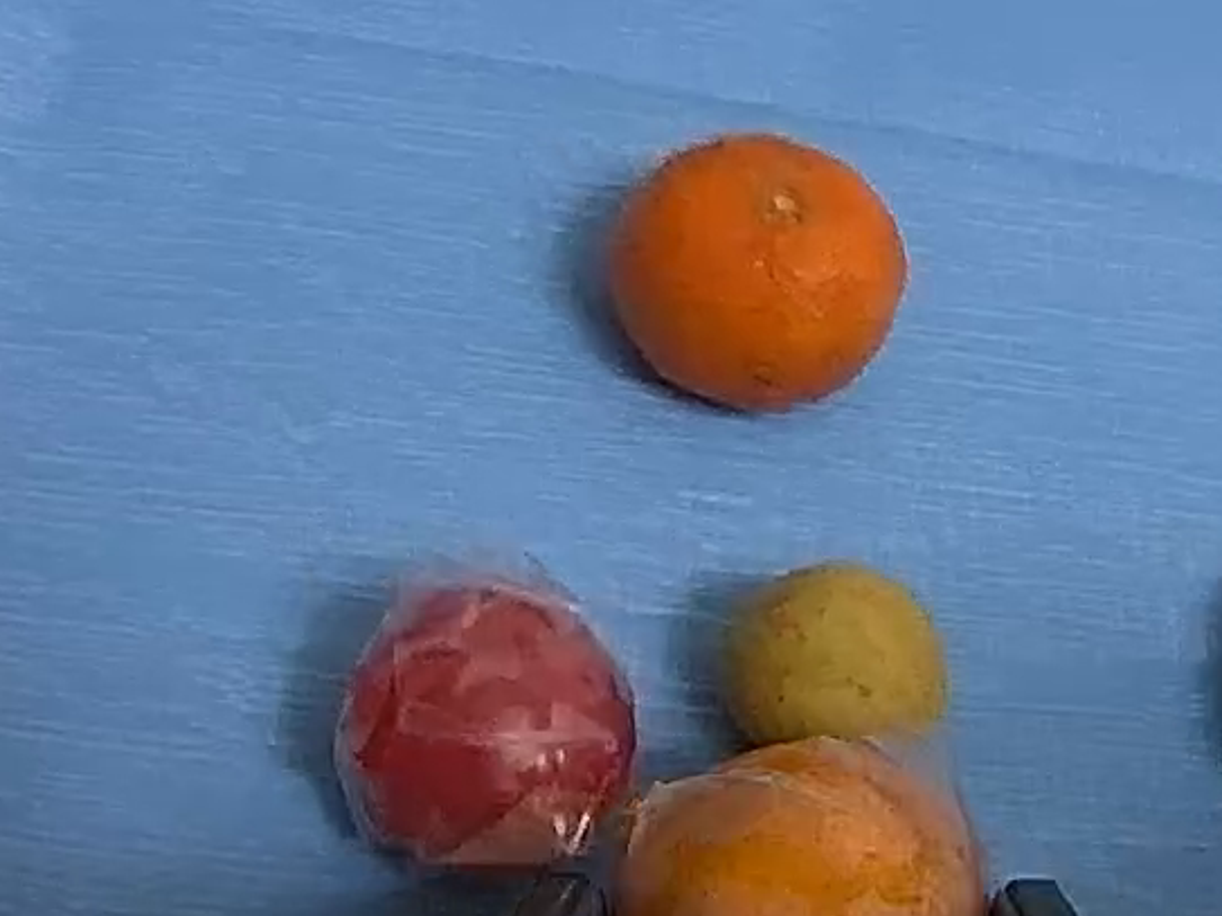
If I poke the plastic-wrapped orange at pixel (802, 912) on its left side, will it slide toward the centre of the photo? no
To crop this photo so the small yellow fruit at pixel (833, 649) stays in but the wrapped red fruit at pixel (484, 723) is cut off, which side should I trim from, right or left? left
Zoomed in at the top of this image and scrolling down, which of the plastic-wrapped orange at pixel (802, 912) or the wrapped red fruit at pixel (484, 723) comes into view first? the wrapped red fruit
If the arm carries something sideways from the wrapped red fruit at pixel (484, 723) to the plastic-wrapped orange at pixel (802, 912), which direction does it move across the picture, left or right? right
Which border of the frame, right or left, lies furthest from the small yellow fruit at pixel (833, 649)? left
